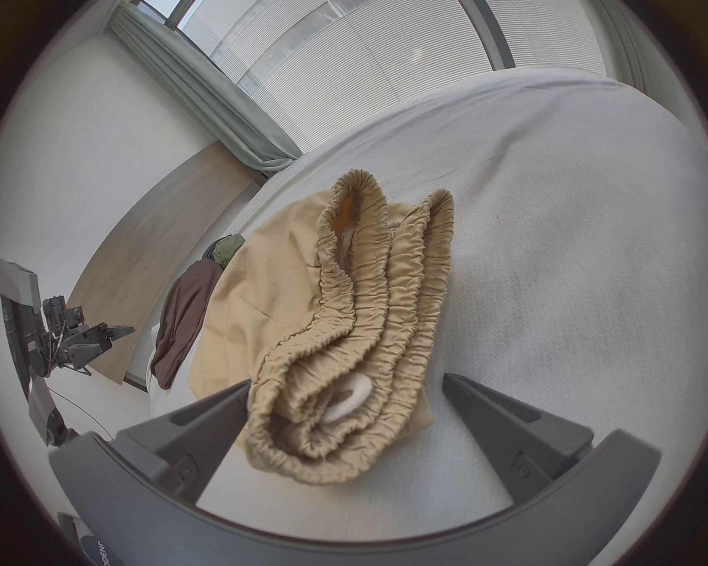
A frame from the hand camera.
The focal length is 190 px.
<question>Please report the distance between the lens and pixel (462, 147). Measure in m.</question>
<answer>approximately 0.167 metres</answer>
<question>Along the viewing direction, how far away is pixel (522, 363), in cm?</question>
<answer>approximately 5.8 centimetres</answer>
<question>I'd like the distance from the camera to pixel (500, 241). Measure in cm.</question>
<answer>approximately 9.2 centimetres</answer>
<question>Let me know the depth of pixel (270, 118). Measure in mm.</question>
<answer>approximately 897 millimetres</answer>
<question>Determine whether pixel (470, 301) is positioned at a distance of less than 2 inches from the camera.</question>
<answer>no</answer>
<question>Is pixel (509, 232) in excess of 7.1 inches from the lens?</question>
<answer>no</answer>
